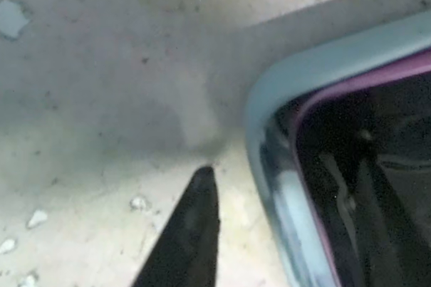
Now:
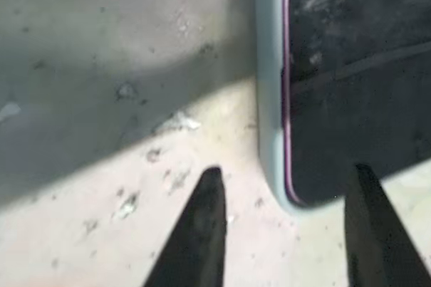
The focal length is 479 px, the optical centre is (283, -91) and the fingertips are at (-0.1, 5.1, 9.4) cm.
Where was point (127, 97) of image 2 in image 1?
[140, 207]
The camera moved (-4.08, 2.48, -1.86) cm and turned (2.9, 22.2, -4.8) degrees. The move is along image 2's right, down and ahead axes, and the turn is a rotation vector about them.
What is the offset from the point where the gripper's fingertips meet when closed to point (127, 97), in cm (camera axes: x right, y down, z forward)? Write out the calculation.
Match in image 1: (140, 207)
Lens distortion: small
Without the rotation = (140, 207) rotated by (-2.9, -22.2, 4.8) degrees = (-151, 297)
Disparity in x = -151 − 127 = -278 px
Pixels from centre = -151 − 283 = -434 px
Depth = (focal length × move right − pixels from centre × move ahead) ÷ disparity = (479 × (-4.08) − (-434) × (-1.86)) ÷ (-278) = (-1954.32 − 807.24) ÷ (-278) = -2761.56 ÷ (-278) = 9.9 cm
Right of the camera ≈ -3.2 cm
Down from the camera ≈ 3.6 cm
From the fingertips = (right, down, depth) − fingertips = (-3.2, 3.6, 9.9) − (-0.1, 5.1, 9.4) = (-3.1, -1.5, 0.5) cm
Between the fingers? maybe
